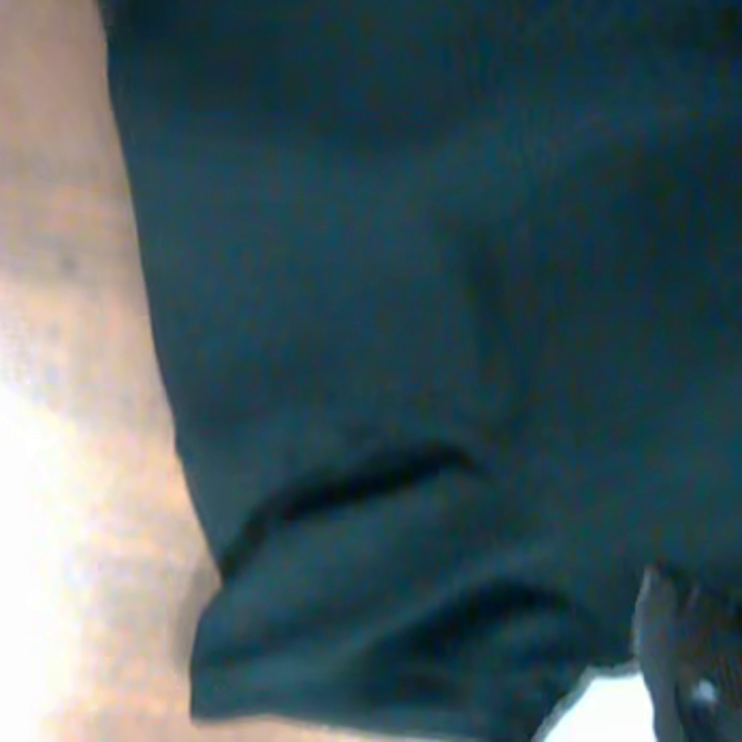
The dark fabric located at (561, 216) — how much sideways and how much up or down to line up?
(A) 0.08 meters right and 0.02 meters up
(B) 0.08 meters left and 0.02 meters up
(A)
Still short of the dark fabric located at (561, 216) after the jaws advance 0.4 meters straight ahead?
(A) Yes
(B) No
(B)
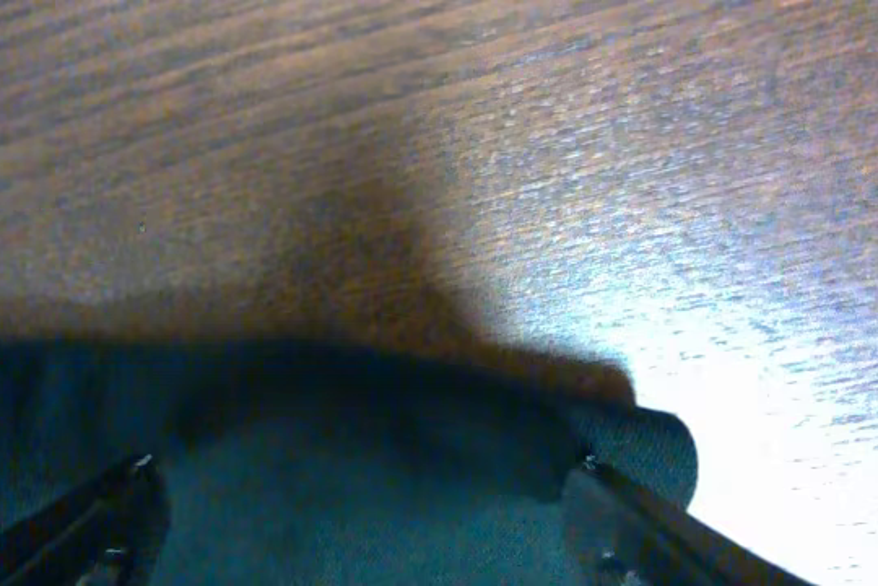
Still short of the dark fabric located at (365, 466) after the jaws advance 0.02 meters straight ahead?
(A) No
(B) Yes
(A)
